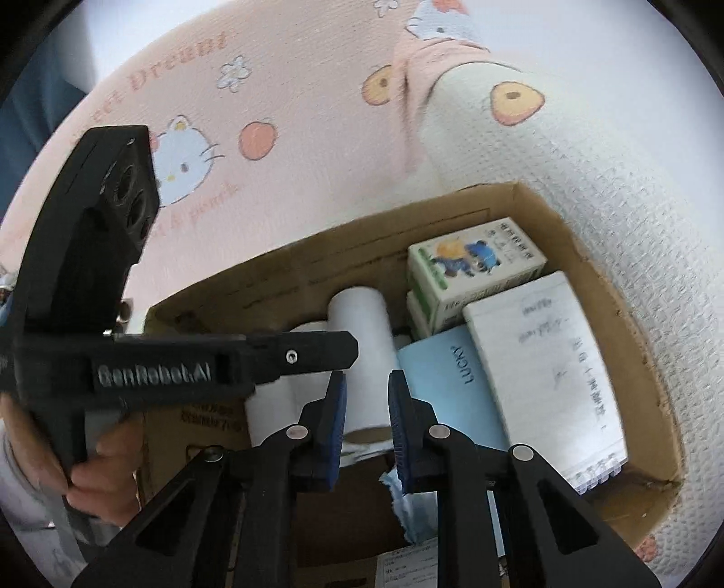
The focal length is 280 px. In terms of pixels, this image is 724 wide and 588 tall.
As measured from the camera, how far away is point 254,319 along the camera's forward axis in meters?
0.22

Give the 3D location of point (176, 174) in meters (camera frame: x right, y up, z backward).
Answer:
(-0.326, 0.224, -0.367)

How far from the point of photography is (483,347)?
16.9cm

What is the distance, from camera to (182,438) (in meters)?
0.15

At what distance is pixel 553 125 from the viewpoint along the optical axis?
14.3cm

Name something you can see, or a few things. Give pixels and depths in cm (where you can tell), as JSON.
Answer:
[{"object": "carton", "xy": [475, 263]}, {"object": "notepad", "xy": [543, 362], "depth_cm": 14.5}, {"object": "cardboard box", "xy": [602, 290], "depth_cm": 12.1}]

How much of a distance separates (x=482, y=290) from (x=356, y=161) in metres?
0.34

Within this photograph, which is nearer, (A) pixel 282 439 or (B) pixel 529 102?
(A) pixel 282 439

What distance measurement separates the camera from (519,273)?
0.539ft

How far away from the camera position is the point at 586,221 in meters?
0.13

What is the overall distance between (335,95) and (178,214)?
34.7 centimetres

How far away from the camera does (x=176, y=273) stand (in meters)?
0.47

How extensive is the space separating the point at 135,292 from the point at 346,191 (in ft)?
1.64

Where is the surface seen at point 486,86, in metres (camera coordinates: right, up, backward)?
(0.117, 0.205, -0.184)

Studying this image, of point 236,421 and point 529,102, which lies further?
point 236,421

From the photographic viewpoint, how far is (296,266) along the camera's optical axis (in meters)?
0.19

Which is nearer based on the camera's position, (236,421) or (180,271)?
(236,421)

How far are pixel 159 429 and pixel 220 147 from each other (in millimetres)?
423
